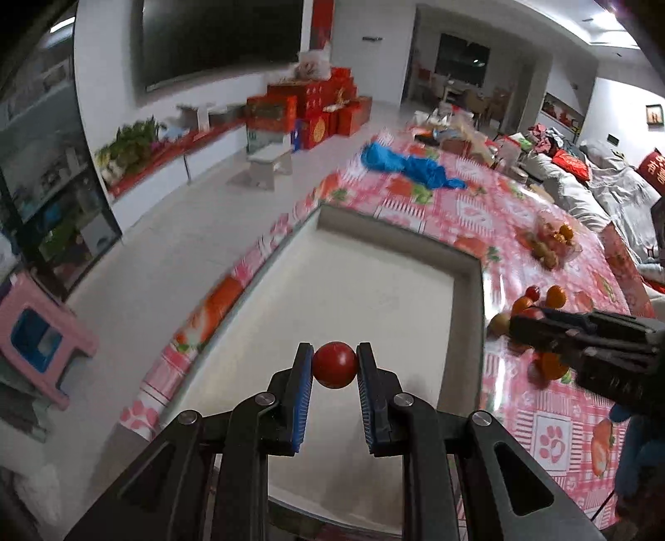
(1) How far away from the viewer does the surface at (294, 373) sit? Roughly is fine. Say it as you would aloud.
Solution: Ten centimetres.
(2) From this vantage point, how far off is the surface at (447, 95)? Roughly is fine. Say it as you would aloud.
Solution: Three hundred sixty-five centimetres.
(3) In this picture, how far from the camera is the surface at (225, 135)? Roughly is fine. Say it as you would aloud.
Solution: One hundred forty-four centimetres.
